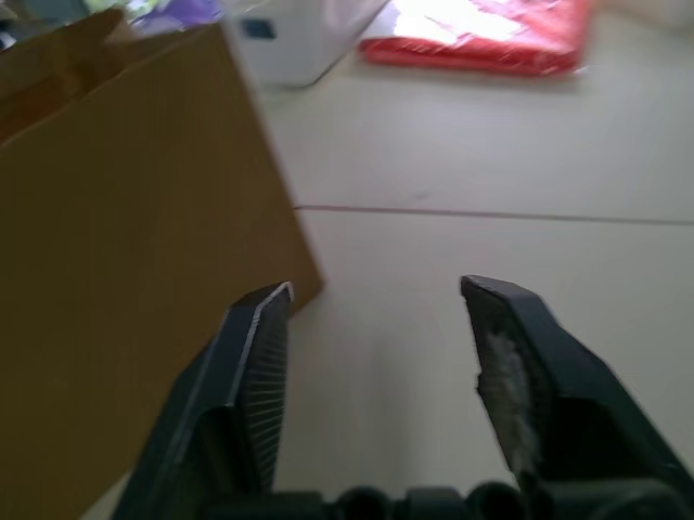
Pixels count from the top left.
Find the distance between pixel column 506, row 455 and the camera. 3.0 inches
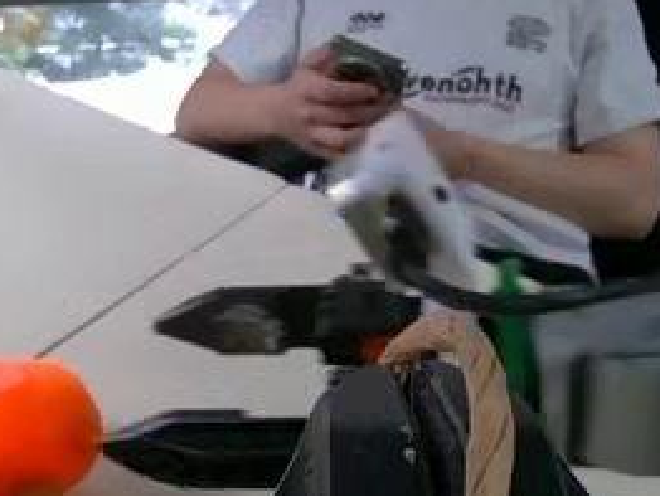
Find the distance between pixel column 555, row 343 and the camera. 12.3 inches
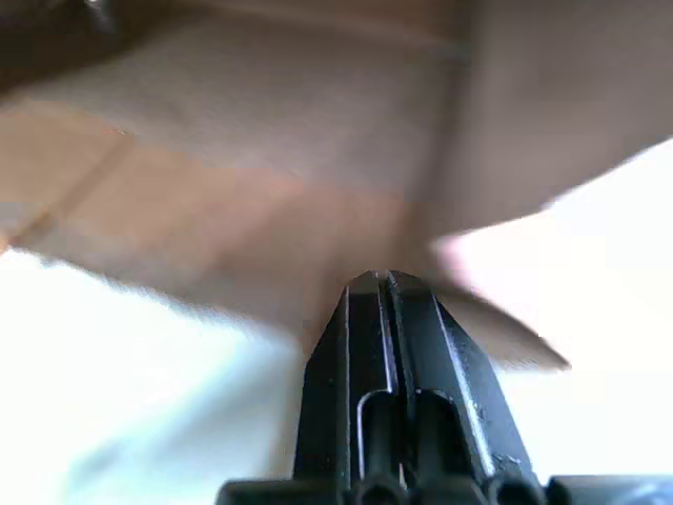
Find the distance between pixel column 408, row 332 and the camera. 2.7 inches
